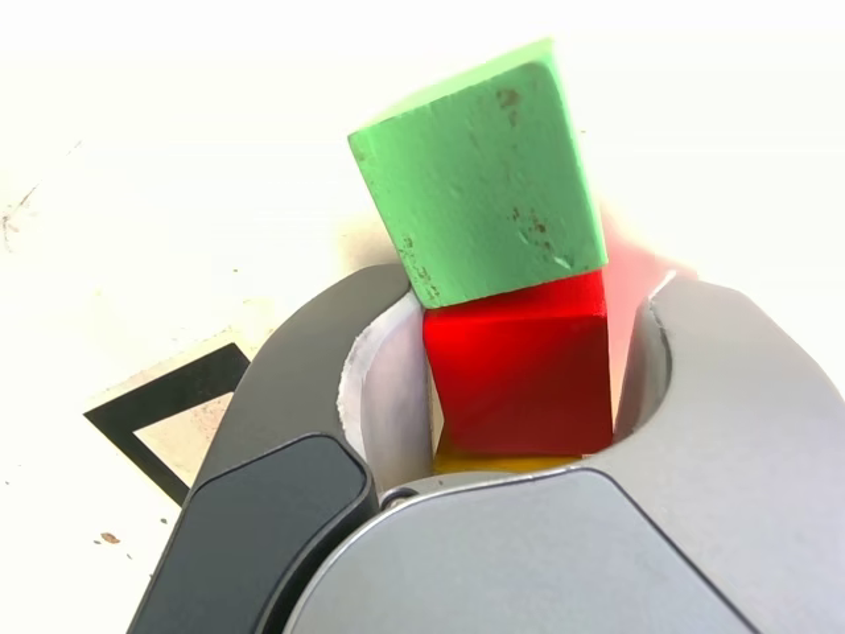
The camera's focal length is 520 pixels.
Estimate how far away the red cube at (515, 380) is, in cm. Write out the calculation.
Physical size ≈ 3.7 cm
Edge pixels: (440, 398), (607, 359)
Size in the image = √((607 - 440)² + (398 - 359)²) = 171 px
Depth = focal length × physical size / size in the image = 520 × 3.7 / 171 = 11.3 cm
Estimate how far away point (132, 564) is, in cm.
31.0
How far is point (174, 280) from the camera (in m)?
0.180
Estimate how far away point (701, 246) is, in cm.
13.1
